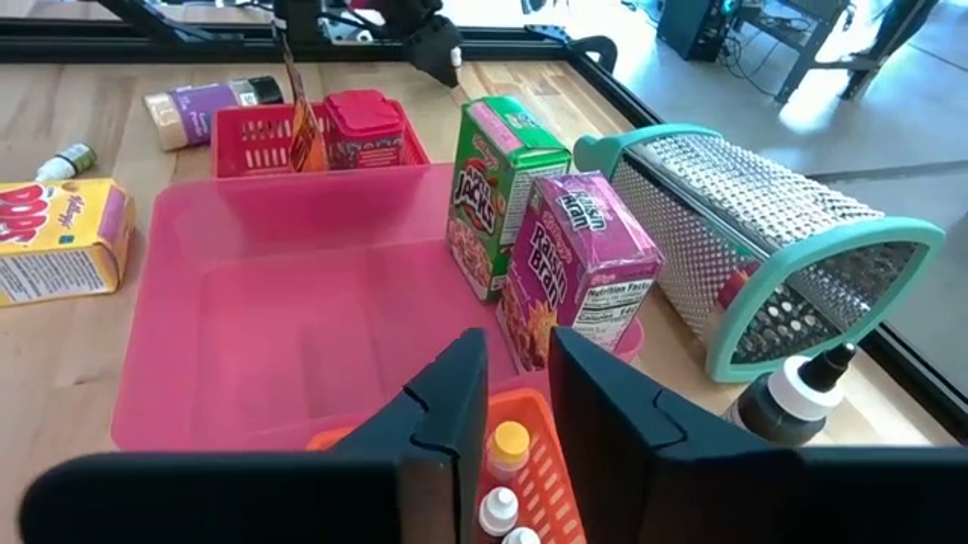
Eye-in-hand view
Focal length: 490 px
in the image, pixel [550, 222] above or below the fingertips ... above
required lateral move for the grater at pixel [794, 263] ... right
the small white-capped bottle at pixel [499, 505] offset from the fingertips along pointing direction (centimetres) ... 7.0
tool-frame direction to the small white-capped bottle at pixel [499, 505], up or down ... down
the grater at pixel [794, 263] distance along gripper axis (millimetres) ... 148
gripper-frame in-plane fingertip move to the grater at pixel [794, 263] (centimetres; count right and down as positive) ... [15.5, 3.3]
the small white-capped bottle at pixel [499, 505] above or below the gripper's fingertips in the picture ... below
